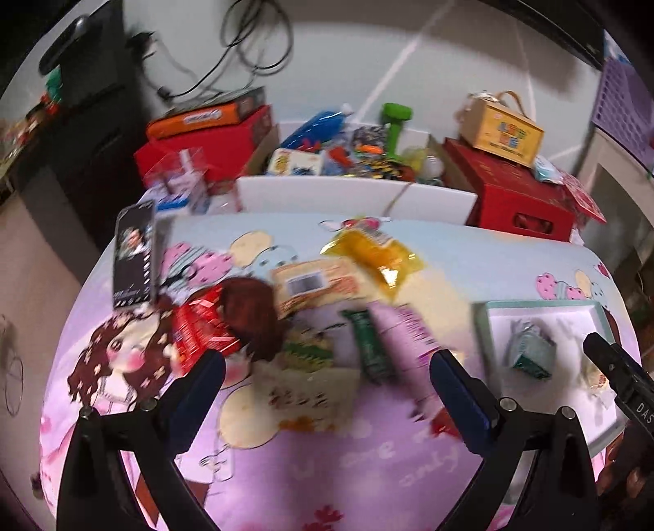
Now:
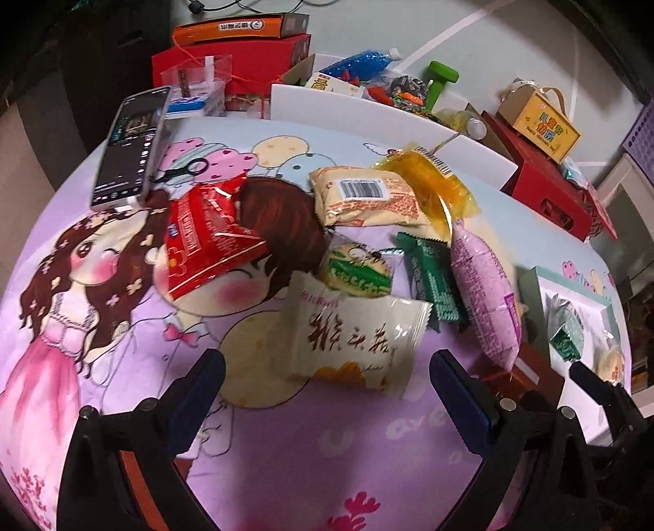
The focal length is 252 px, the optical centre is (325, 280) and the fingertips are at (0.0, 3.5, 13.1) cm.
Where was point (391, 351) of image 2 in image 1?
[334, 405]
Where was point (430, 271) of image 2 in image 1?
[367, 339]
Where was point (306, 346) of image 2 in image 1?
[269, 408]
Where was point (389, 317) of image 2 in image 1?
[327, 383]
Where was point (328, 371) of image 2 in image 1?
[287, 422]
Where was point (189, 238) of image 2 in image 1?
[189, 342]
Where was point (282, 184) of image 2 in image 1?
[253, 282]
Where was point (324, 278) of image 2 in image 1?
[283, 359]
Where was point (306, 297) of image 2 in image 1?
[265, 377]
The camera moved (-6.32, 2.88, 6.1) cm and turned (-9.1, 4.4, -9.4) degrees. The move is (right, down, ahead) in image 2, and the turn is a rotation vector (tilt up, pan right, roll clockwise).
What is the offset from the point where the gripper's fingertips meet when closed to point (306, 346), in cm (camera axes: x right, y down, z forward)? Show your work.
Same point in image 1: (269, 408)
Lens distortion: too large to triangulate
Depth ~ 13.0 cm
Right of the camera = (x - centre x) * depth / focal length = (306 - 325) * 13.0 / 252 = -1.0 cm
Down from the camera = (y - centre y) * depth / focal length = (346 - 280) * 13.0 / 252 = 3.4 cm
Offset = (right, down, depth) - fingertips = (-1.0, 3.4, 13.0) - (0.0, 3.5, 13.1) = (-1.0, -0.1, -0.1) cm
Is that point where the fingertips would close? yes
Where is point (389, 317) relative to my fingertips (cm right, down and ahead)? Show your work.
Same point in image 1: (327, 383)
Lens distortion: small
Corrected for the turn = (327, 383) rotated by (9.1, -4.4, 9.4) degrees = (295, 337)
Parallax in x = 295 - 389 = -94 px
Pixels from centre = 295 - 325 = -30 px
Depth = (focal length * move right - pixels from centre * move ahead) / parallax = (252 * (-6.32) - (-30) * 6.1) / (-94) = (-1592.64 - (-183)) / (-94) = -1409.64 / (-94) = 15.0 cm
Right of the camera = (x - centre x) * depth / focal length = (389 - 325) * 15.0 / 252 = 3.8 cm
Down from the camera = (y - centre y) * depth / focal length = (317 - 280) * 15.0 / 252 = 2.2 cm
Offset = (right, down, depth) - fingertips = (3.8, 2.2, 15.0) - (0.0, 3.5, 13.1) = (3.8, -1.3, 1.9) cm
Is that point where the fingertips would close? no
